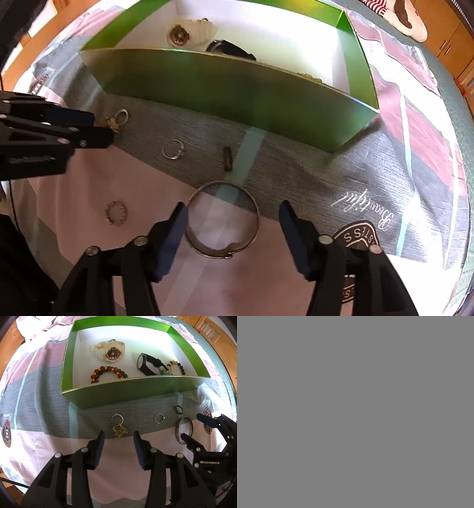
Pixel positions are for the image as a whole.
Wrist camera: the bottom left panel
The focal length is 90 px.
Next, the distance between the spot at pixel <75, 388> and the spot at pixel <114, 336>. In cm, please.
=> 22.4 cm
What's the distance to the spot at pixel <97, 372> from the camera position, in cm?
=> 15.1 cm
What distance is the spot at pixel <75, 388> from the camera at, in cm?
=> 7.6 cm
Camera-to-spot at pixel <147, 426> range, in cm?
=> 14.9 cm
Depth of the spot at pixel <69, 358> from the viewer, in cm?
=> 10.3 cm
